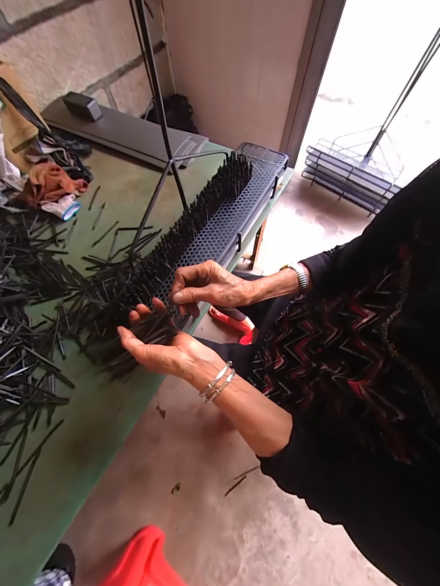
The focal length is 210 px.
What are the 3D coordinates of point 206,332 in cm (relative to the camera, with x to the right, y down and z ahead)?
(-7.0, 20.0, 108.9)

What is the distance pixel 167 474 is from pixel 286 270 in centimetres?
95.7

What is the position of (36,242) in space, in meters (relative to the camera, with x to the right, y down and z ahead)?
(-0.527, -0.146, 0.617)

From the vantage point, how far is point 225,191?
50.5 centimetres

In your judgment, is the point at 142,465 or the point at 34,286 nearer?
the point at 34,286

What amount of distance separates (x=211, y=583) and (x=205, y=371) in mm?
1026

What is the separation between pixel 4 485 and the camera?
1.276 feet

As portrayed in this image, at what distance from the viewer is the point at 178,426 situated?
37.60 inches

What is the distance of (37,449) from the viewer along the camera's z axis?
0.408 meters

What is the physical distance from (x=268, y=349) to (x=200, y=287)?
254 millimetres

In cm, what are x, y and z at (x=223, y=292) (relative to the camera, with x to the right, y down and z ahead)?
(0.5, 0.0, 32.2)

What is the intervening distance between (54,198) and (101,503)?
105.7cm

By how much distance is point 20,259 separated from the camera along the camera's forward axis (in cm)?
58.7

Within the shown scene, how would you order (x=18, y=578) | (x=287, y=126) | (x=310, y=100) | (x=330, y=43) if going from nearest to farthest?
(x=18, y=578) < (x=330, y=43) < (x=310, y=100) < (x=287, y=126)

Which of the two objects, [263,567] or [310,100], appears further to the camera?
[310,100]

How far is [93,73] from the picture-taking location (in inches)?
41.78

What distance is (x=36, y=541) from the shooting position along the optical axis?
357mm

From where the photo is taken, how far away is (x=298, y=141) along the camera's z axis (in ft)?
5.691

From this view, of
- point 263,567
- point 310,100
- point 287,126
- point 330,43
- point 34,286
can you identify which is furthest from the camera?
point 287,126

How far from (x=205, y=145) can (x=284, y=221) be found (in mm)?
830

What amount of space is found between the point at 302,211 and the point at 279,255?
33.4cm

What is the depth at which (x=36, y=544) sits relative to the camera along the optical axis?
355 mm

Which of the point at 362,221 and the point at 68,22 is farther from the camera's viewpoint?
the point at 362,221
